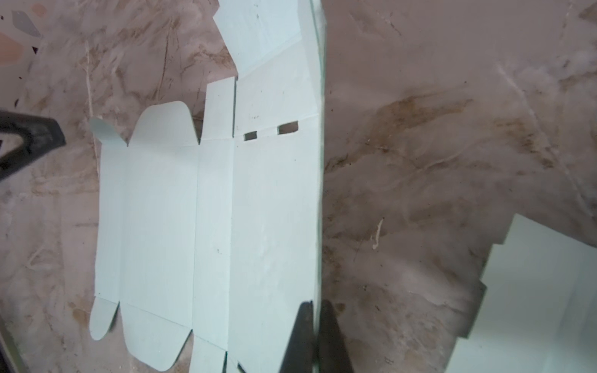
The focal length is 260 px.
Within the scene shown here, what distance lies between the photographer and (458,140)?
145 mm

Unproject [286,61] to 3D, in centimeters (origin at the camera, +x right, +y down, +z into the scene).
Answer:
(-0.6, -6.4, 13.6)

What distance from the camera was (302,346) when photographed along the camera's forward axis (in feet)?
0.242

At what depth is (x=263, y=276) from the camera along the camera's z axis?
0.496 feet

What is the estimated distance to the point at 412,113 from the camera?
158 mm

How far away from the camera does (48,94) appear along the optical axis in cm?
40.5

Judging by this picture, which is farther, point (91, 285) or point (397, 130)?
point (91, 285)

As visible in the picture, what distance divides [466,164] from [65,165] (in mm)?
450

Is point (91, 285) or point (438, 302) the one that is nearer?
point (438, 302)

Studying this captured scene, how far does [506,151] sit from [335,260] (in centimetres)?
11.8

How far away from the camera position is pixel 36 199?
0.377m

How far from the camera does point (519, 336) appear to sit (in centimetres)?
11.8

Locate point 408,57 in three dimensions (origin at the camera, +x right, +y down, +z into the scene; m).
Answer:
(0.074, -0.081, 0.163)

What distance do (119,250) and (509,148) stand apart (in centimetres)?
33.5

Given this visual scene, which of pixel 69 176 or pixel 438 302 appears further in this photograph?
pixel 69 176

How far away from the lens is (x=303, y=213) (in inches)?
4.67

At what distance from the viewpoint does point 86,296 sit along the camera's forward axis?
11.67 inches

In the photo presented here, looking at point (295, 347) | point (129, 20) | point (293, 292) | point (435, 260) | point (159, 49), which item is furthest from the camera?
point (129, 20)

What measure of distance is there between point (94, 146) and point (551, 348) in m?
0.436

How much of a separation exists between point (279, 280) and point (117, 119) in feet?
0.955

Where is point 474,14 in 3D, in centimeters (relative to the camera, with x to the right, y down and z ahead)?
(11.0, -10.1, 14.6)

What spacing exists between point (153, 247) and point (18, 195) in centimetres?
32.2

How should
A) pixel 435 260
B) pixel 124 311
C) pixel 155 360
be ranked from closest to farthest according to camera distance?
pixel 435 260 < pixel 155 360 < pixel 124 311
